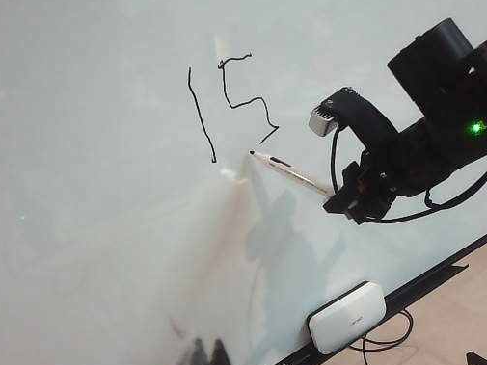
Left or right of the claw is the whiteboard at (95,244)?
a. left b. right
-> a.
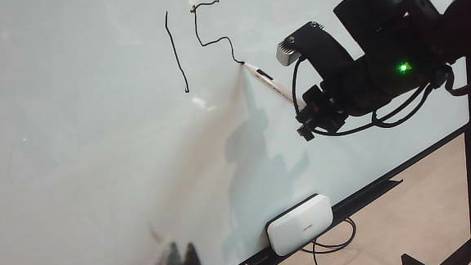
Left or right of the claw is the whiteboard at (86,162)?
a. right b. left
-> b.
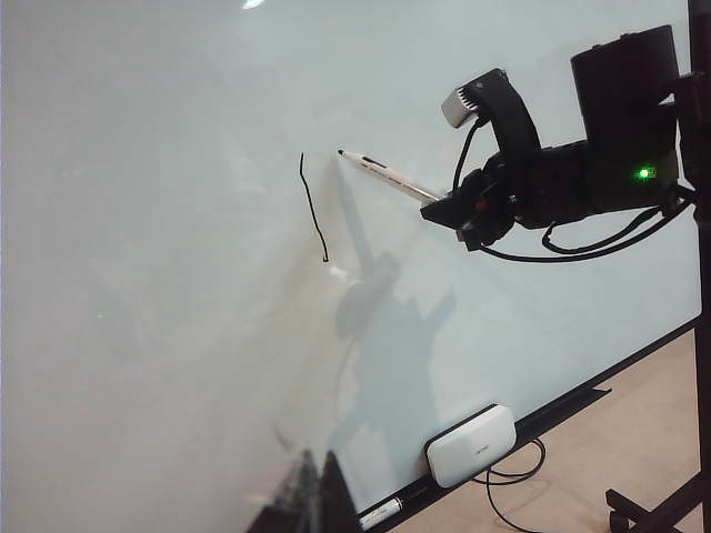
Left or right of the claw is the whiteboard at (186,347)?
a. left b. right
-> a.
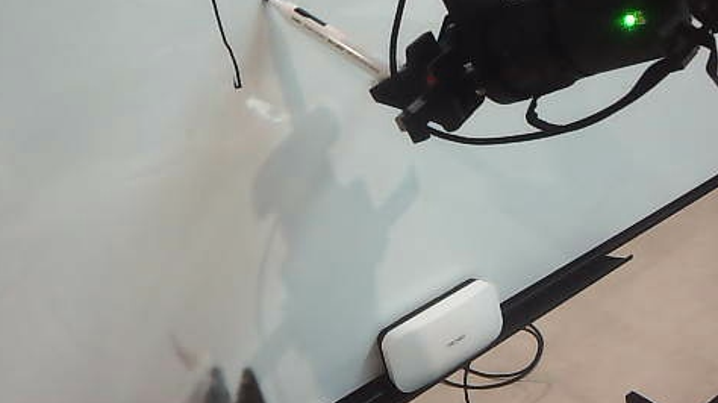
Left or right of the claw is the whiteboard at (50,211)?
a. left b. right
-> a.
